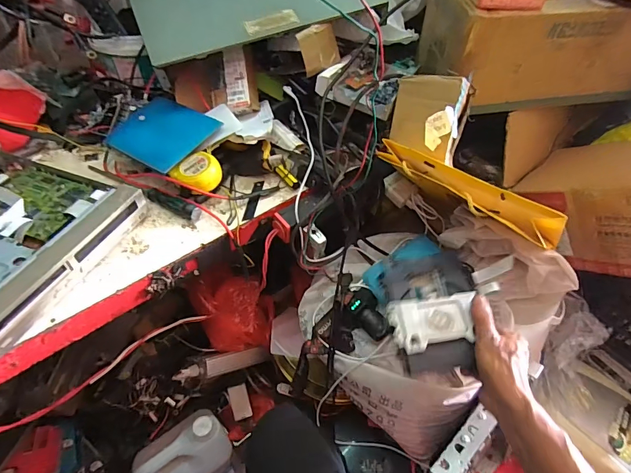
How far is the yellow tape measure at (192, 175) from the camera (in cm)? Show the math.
Edge pixels: (180, 185), (212, 154)
True span: about 7.1 cm
Span in pixels = sqrt((212 - 180)^2 + (185 - 154)^2) = 45 px
Focal length: about 380 px
Distance from the camera = focal length * true span / span in pixels = 380 * 7.1 / 45 = 60.0 cm
